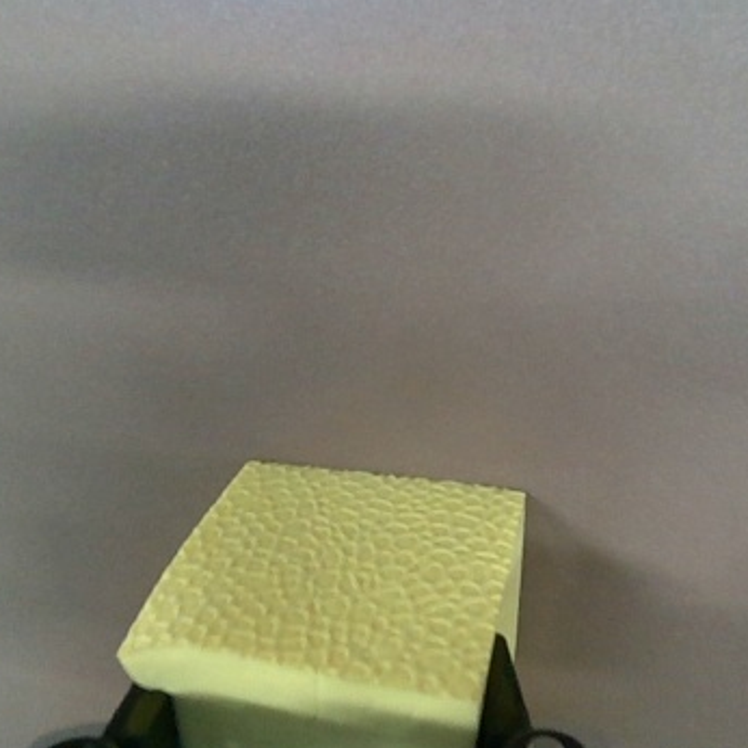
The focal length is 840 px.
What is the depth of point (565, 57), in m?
0.14
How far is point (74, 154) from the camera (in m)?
0.17
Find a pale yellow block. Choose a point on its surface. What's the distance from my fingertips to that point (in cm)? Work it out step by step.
Where the fingertips would meet: at (332, 671), depth ≈ 16.4 cm
Pale yellow block: at (318, 628), depth ≈ 12.9 cm
Ahead = object depth − fingertip depth = 12.9 − 16.4 = -3.5 cm
Right of the fingertips ≈ 0.0 cm
Down from the fingertips ≈ -1.9 cm
Total distance = √(ahead² + right² + down²) = √((-3.5)² + 0.0² + (-1.9)²) = 4.0 cm
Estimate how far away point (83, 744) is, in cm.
11.6
